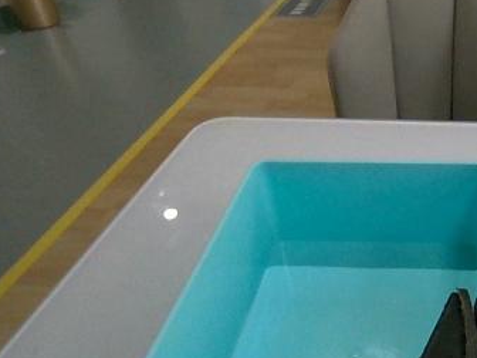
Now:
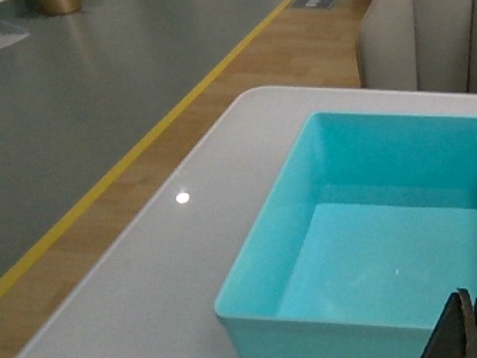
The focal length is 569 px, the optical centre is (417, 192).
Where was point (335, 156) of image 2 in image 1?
[288, 210]
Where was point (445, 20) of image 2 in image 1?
[422, 37]
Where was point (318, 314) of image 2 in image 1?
out of view
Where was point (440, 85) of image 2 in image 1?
[420, 108]
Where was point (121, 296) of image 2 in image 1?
out of view
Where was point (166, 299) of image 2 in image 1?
out of view
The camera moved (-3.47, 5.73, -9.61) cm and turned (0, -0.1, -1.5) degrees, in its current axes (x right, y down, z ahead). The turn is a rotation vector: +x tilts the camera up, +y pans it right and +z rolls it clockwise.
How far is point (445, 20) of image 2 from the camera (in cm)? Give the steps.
In image 1: (422, 37)
Lens distortion: small
Without the rotation = (422, 37) rotated by (0, 0.1, 1.5) degrees = (427, 37)
Shift in x = 427 - 445 = -18 px
Pixels from centre = 427 - 417 = 10 px
Depth = (focal length * move right - pixels from centre * move ahead) / shift = (569 * (-3.47) - 10 * (-9.61)) / (-18) = (-1974.43 - (-96.1)) / (-18) = -1878.33 / (-18) = 104.4 cm
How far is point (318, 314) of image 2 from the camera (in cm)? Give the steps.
In image 1: out of view, so can't triangulate
Estimated depth ≈ 53.0 cm
